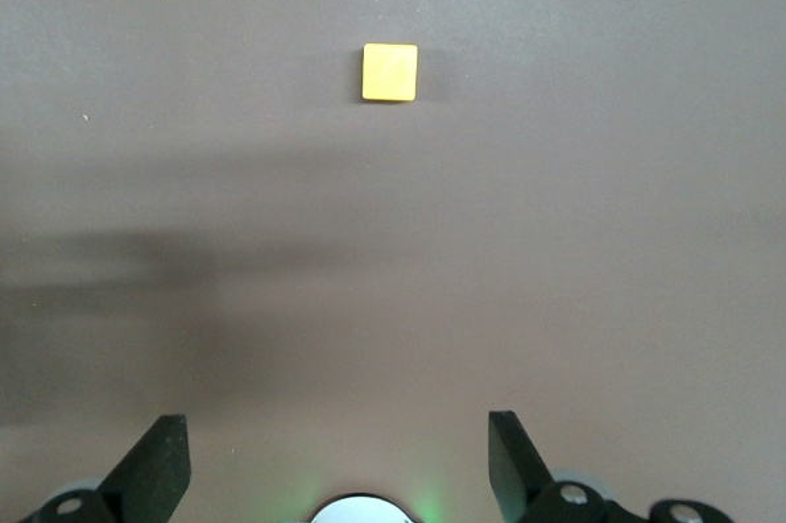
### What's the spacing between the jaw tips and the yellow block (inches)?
around 14.8 inches

